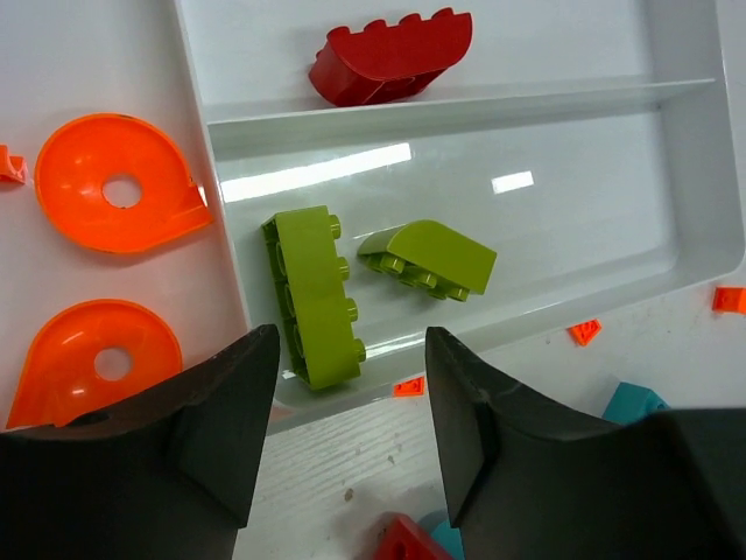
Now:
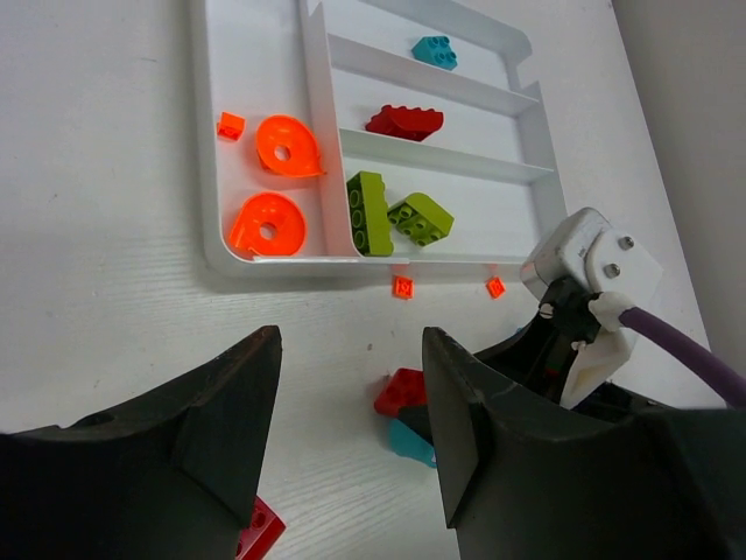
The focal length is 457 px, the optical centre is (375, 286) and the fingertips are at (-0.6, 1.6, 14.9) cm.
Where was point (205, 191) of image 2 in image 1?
out of view
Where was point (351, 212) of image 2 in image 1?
[277, 291]
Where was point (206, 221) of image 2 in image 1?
out of view
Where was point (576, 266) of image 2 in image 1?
out of view
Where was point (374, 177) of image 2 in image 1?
[309, 217]
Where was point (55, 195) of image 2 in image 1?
out of view
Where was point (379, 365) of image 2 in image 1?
[368, 520]
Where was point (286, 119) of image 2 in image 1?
[105, 121]
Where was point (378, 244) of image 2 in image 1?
[325, 362]
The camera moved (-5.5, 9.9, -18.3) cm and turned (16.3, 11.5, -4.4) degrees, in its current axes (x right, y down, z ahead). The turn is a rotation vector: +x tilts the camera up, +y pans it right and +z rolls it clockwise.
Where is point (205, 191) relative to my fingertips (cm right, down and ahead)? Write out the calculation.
Match in image 1: out of view, so can't triangulate
Depth ≈ 29.0 cm
Right of the camera = (x - centre x) * depth / focal length = (205 - 375) * 29.0 / 457 = -10.8 cm
Down from the camera = (y - centre y) * depth / focal length = (191 - 286) * 29.0 / 457 = -6.0 cm
Offset = (right, down, depth) - fingertips = (-10.8, -6.0, 29.0) - (-0.6, 1.6, 14.9) = (-10.2, -7.6, 14.1) cm
If I closed now, would that point be between the fingertips? no
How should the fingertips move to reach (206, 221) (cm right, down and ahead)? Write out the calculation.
Match in image 1: out of view, so can't triangulate
Depth ≈ 28.7 cm
Right of the camera = (x - centre x) * depth / focal length = (206 - 375) * 28.7 / 457 = -10.6 cm
Down from the camera = (y - centre y) * depth / focal length = (221 - 286) * 28.7 / 457 = -4.1 cm
Offset = (right, down, depth) - fingertips = (-10.6, -4.1, 28.7) - (-0.6, 1.6, 14.9) = (-10.0, -5.7, 13.8) cm
If I closed now, would that point be between the fingertips? no
